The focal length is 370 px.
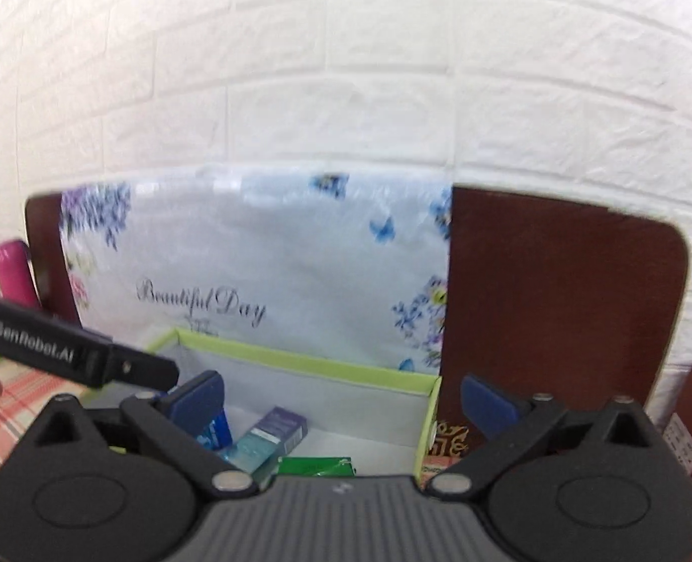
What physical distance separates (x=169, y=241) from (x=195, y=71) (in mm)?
175

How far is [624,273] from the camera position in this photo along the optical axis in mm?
231

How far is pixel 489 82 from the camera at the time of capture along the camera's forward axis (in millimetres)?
242

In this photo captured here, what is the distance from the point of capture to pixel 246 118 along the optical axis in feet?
1.01

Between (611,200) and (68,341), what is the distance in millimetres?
355

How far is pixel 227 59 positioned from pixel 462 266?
28.0 cm

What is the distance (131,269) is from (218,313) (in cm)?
12.8

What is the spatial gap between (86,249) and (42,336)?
1.190 ft

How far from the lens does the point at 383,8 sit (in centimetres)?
24.4

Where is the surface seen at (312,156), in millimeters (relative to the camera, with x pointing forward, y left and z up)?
(303, 28, 105)

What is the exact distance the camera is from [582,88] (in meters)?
0.22

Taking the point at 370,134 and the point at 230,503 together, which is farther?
the point at 370,134

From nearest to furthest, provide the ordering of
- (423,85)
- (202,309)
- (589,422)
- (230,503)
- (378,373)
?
(230,503) → (589,422) → (423,85) → (378,373) → (202,309)

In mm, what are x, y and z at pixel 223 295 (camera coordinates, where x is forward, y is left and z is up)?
(343, 117, -14)

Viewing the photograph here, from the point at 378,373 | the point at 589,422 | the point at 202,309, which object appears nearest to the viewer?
the point at 589,422

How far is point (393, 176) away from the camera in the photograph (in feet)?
0.93

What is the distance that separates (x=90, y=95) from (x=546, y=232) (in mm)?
529

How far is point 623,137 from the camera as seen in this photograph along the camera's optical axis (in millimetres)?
219

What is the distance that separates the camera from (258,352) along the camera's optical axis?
34.4cm

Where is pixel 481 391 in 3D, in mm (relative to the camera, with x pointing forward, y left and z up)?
(106, -42, -34)

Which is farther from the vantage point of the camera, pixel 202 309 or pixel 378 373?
pixel 202 309

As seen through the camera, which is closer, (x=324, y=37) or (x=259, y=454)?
(x=324, y=37)

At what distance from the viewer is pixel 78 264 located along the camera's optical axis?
1.334 feet
